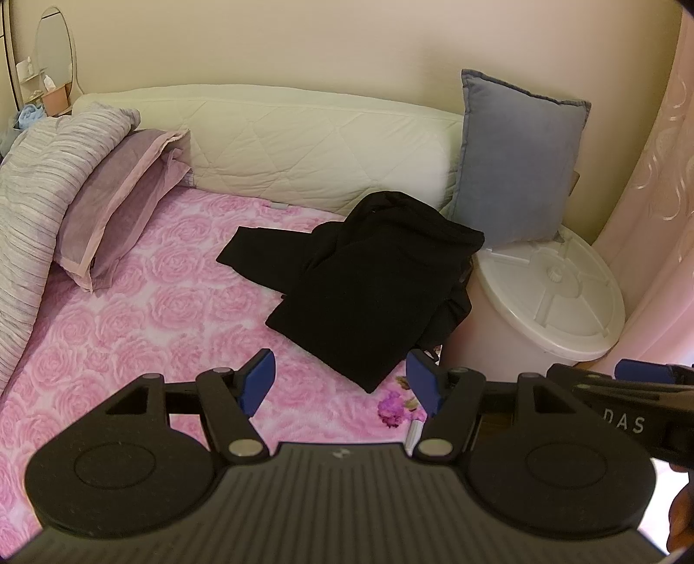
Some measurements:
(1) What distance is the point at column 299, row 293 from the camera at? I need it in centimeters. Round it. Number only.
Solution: 60
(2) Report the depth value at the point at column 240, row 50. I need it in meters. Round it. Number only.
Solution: 0.72
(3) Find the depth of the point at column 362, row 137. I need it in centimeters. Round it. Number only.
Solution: 68
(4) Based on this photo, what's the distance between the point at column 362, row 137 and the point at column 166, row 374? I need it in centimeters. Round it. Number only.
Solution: 64
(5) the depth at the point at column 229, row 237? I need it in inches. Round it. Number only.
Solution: 29
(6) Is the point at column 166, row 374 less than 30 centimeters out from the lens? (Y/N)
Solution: N
